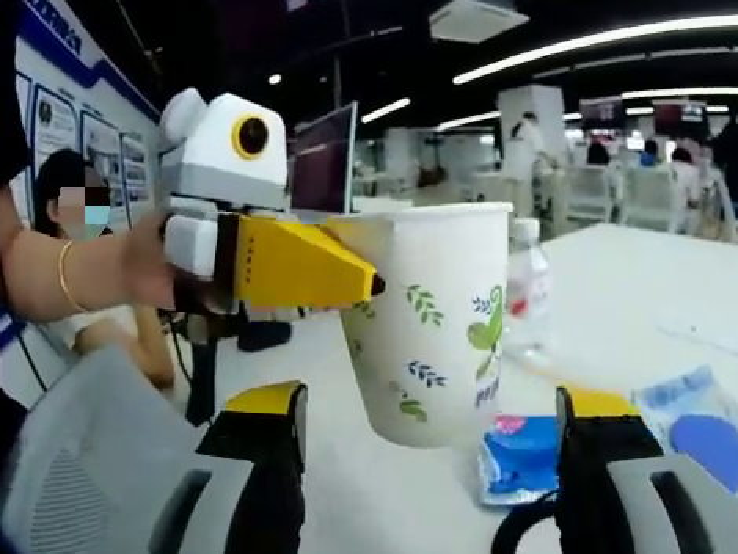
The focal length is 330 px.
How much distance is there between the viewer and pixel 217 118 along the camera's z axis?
5.98 inches

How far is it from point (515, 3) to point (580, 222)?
229.7cm

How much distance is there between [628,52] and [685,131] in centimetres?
264.7

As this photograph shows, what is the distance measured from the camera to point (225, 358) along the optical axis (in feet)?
1.66

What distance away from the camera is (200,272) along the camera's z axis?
11.1 centimetres

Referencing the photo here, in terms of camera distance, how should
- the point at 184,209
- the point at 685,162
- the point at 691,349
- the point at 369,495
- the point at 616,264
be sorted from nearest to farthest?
1. the point at 184,209
2. the point at 369,495
3. the point at 691,349
4. the point at 616,264
5. the point at 685,162

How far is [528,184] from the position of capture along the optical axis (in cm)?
316.0

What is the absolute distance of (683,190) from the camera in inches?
60.84

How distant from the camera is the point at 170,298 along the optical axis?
0.19 meters

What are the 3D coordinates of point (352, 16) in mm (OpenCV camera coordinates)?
(-56, -509, 510)

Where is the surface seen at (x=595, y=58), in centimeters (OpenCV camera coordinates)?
(349.2, -344.5, 348.5)

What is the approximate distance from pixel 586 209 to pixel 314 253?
126.68 inches

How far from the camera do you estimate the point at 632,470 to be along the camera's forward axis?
0.160 ft

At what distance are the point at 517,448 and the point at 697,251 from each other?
76.9 cm

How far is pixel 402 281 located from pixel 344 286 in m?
0.01

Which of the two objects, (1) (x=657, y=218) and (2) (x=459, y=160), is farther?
(2) (x=459, y=160)

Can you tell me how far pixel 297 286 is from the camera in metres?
0.09

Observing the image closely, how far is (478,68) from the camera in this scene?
4296 millimetres

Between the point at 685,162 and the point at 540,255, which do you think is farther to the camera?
the point at 685,162

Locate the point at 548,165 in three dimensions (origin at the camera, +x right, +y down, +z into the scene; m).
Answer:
(1.945, -1.205, 3.096)

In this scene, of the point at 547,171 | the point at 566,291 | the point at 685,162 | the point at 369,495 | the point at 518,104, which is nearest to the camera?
the point at 369,495

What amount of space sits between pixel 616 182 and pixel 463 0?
6.885 ft

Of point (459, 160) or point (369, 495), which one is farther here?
point (459, 160)
